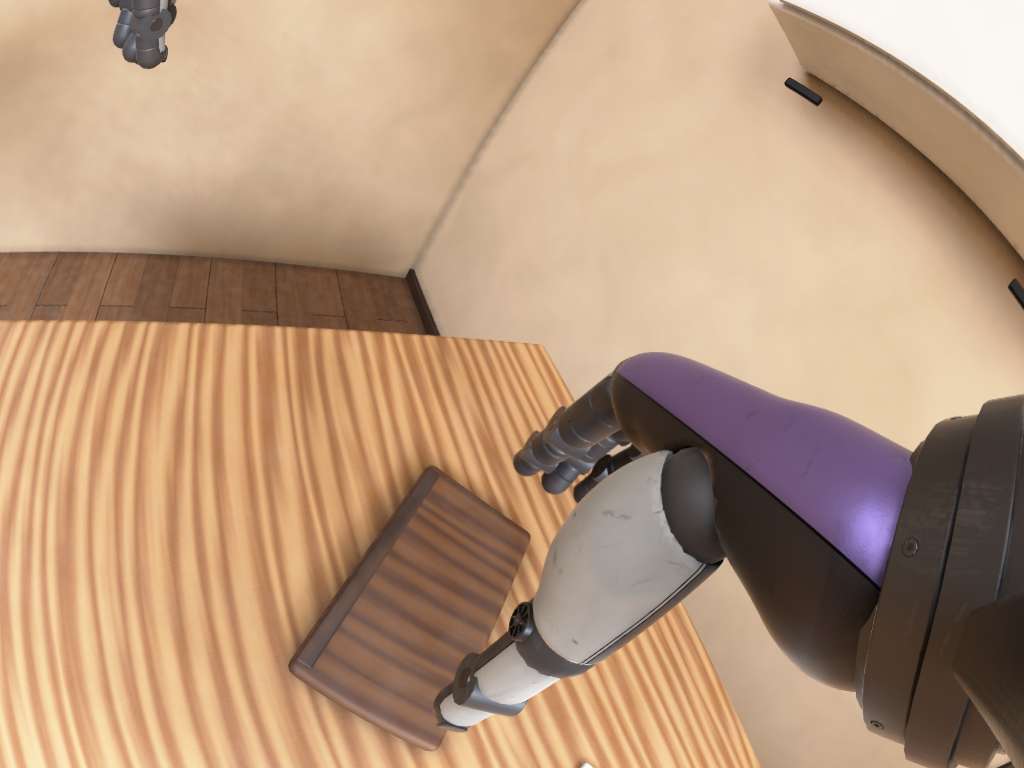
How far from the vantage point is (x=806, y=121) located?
0.635 metres

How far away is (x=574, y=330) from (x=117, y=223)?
169.5cm

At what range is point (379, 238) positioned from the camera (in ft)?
5.567

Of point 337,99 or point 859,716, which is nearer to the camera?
point 859,716

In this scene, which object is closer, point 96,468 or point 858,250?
point 96,468

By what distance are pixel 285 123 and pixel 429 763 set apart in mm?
1618

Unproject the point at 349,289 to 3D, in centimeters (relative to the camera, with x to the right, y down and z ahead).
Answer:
(-69.0, -40.1, 168.9)

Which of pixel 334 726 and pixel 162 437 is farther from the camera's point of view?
pixel 162 437

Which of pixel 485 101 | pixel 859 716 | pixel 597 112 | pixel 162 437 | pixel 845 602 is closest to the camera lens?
pixel 845 602

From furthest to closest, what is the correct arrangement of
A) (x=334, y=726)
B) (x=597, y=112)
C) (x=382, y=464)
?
(x=597, y=112), (x=382, y=464), (x=334, y=726)

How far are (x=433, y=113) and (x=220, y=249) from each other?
982 mm

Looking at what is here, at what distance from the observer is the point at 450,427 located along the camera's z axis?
473mm

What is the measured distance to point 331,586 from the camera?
294 mm

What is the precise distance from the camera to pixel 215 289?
1289 millimetres

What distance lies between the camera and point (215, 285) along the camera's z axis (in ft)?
4.261

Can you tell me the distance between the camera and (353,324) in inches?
62.16

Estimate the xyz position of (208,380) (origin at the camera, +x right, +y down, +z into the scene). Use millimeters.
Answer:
(-291, -3, 337)

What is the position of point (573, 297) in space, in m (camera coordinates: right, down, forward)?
(0.173, -0.244, 1.175)

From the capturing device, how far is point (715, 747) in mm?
344

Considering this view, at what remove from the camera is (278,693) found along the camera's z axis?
0.707 feet

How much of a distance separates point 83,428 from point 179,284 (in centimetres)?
135.5

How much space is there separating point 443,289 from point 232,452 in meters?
1.470

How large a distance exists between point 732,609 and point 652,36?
5.020 ft
